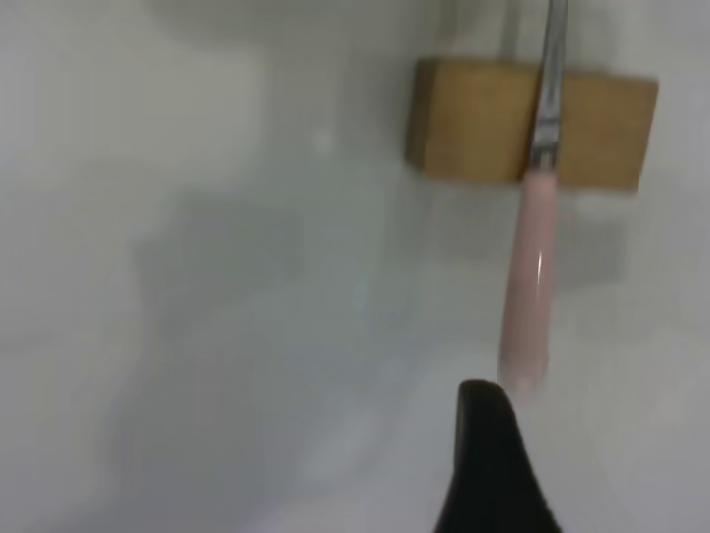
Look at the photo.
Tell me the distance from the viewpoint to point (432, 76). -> 185 mm.
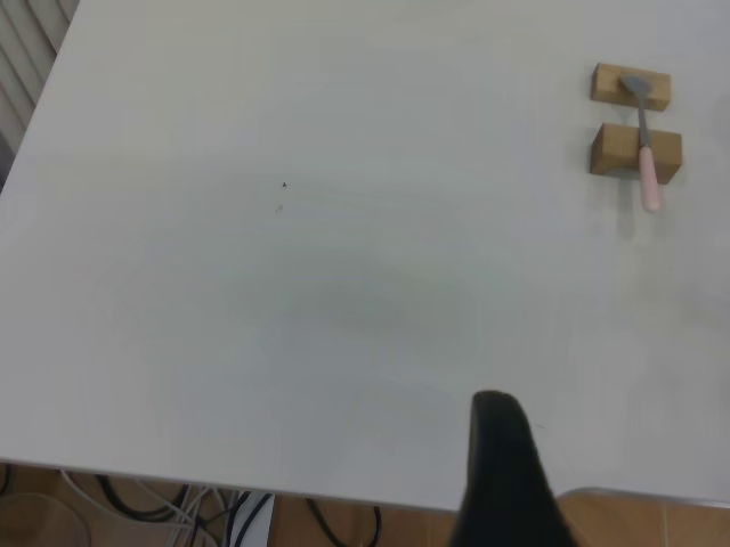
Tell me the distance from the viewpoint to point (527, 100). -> 582 mm.
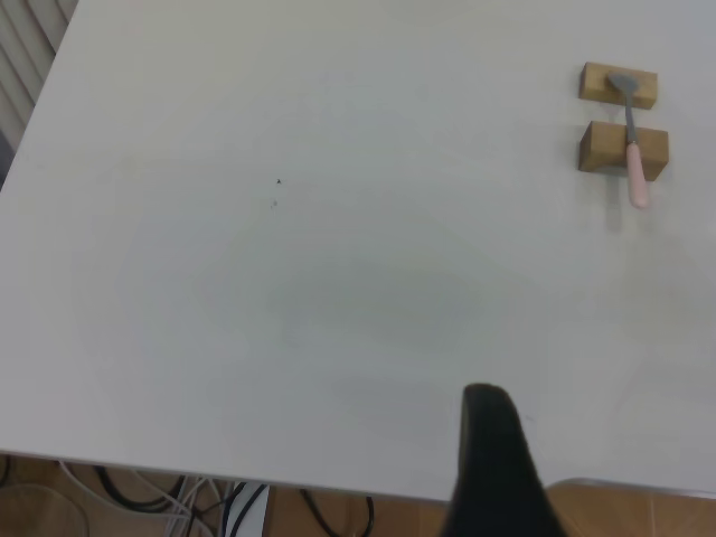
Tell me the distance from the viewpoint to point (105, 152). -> 545 mm.
